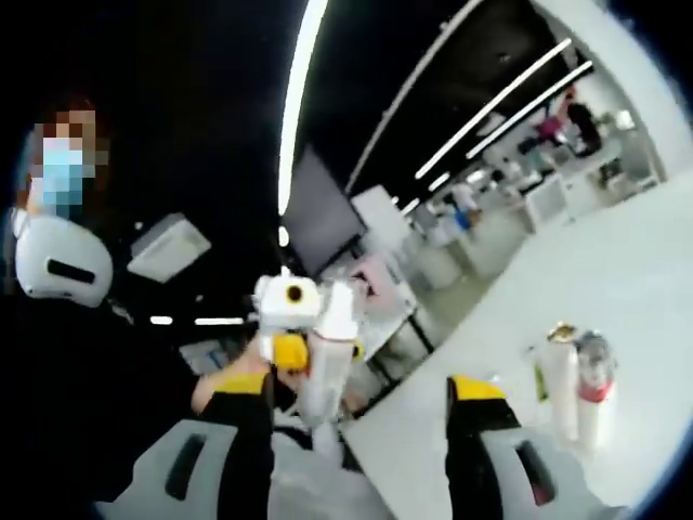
Input: Estimate the real-world distance between the point at (242, 426) and the pump bottle at (327, 350). Use centimetres.
Output: 8
Input: Of the point at (340, 193) and the pump bottle at (327, 350), which lies nearer to the camera?
Output: pump bottle at (327, 350)
Input: Can you tell me whether the point at (175, 259) or the point at (367, 208) is closer to the camera?
Output: point at (175, 259)
Input: What distance is the point at (479, 251) from the camera at in centimetres?
Output: 264
Input: Check whether the distance from the camera to the point at (457, 222) is below 700 centimetres. Return a boolean.
Output: True
